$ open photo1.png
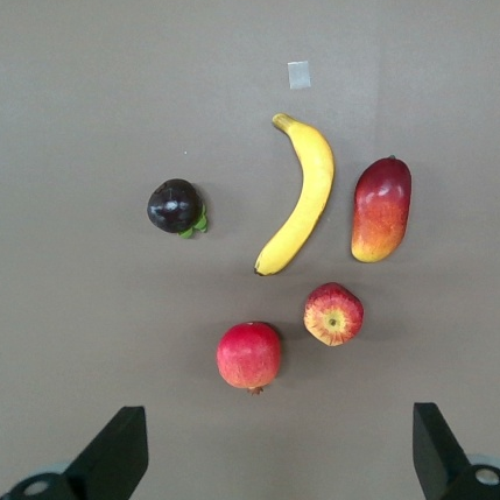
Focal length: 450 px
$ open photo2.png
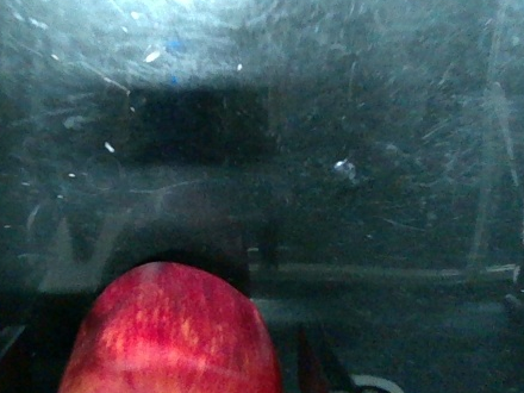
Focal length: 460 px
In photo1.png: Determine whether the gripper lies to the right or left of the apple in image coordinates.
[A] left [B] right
A
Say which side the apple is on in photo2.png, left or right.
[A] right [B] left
B
